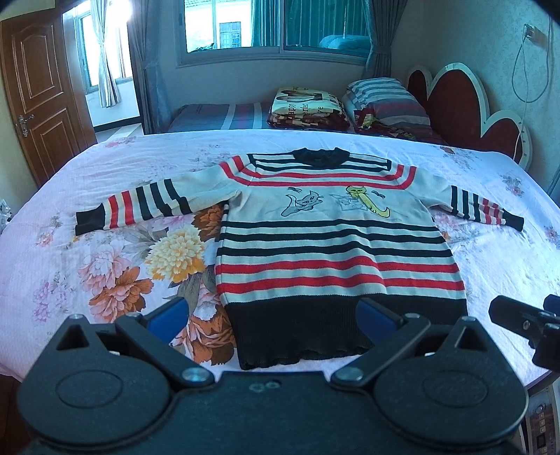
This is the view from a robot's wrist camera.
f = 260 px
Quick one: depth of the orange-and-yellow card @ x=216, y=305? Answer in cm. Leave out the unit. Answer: No orange-and-yellow card visible.
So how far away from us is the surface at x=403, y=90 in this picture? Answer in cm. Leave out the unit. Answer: 150.6
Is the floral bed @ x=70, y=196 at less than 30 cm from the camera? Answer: No.
